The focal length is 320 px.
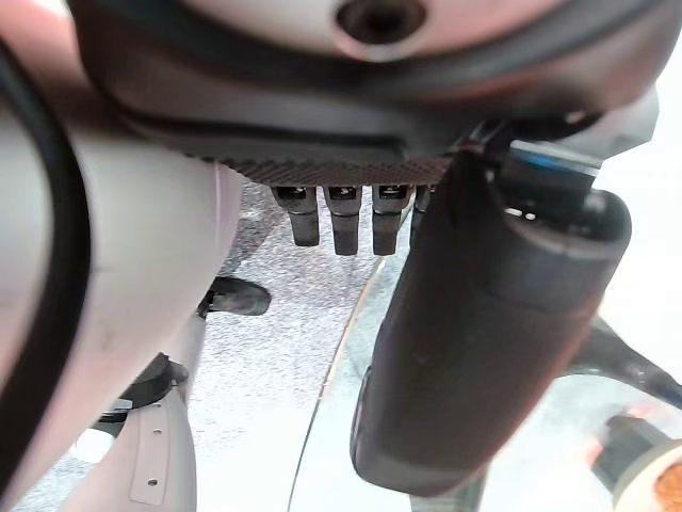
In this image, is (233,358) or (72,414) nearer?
(72,414)

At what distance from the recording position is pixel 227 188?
0.345ft

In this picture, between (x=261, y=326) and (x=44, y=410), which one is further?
(x=261, y=326)

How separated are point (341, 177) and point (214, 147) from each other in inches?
1.28

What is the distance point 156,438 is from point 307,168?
12.59 inches

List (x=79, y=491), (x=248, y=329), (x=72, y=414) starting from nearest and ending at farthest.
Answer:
(x=72, y=414) < (x=79, y=491) < (x=248, y=329)

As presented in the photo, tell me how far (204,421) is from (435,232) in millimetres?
862

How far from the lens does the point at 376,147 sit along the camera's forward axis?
2.52 inches

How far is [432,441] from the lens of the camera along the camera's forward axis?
0.244ft

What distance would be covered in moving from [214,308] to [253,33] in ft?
2.027

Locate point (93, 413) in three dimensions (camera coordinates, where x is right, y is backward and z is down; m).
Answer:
(-0.069, -0.084, 0.038)

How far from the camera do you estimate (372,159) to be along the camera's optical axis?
0.229 ft

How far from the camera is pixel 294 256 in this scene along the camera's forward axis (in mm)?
649

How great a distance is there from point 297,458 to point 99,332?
90.1 cm

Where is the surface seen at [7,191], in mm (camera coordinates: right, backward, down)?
(-64, -58, -14)

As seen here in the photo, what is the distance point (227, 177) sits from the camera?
103mm

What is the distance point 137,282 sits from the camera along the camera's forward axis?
0.257 ft

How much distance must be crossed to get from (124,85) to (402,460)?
0.313 feet

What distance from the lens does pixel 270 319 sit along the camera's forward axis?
689 mm

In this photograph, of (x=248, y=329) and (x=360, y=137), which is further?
(x=248, y=329)

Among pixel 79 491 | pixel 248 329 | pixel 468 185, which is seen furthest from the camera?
pixel 248 329

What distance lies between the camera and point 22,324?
0.217 ft

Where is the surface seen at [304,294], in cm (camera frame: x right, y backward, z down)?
(-11.3, -68.2, 5.6)
